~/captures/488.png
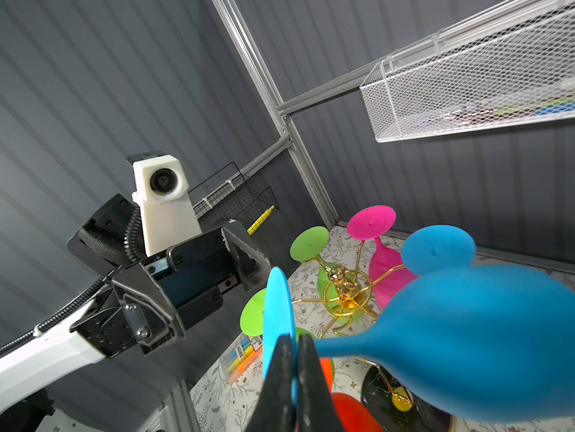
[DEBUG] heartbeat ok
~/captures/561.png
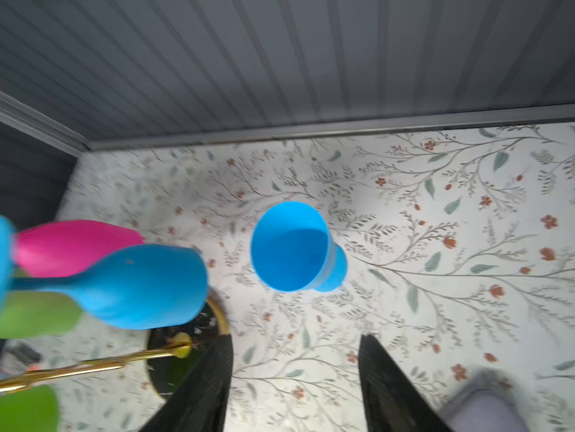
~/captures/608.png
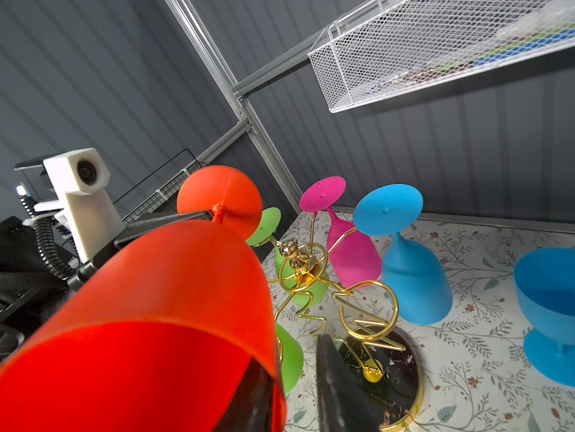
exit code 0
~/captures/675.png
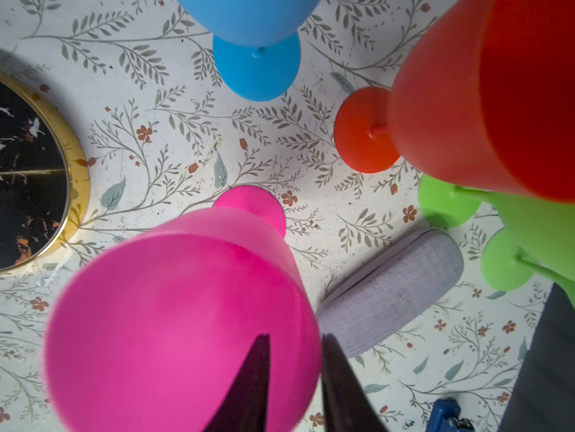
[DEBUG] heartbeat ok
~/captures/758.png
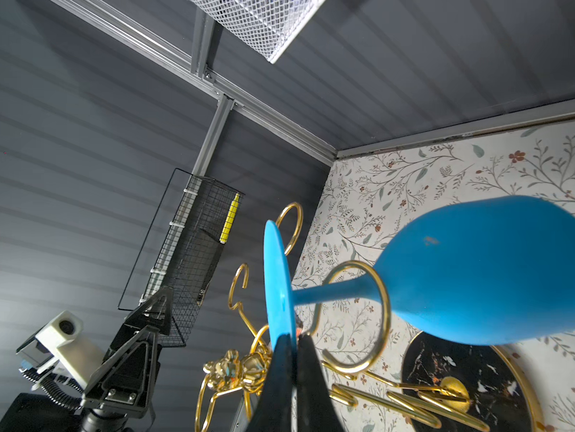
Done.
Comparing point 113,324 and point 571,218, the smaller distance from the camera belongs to point 571,218.
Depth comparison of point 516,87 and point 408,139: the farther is point 408,139.
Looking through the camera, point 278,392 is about 6.6 cm away.
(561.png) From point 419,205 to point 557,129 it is 20.6 cm.
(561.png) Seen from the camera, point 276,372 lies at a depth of 36.6 cm.
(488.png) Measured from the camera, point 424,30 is 41.5 cm away.
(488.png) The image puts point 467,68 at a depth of 32.6 cm.
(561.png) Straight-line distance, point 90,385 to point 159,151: 46.2 cm.
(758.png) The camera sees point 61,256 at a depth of 58.9 cm.
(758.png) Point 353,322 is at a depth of 50.7 cm.
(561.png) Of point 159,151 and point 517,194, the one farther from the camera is point 159,151.
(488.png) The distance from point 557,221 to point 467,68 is 36.2 cm.
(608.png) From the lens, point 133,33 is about 62.6 cm away.
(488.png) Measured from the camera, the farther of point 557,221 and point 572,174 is point 557,221.
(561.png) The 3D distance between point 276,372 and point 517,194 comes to 41.4 cm.
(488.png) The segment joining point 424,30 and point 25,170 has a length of 84.3 cm.
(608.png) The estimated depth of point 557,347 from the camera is 32.7 cm.
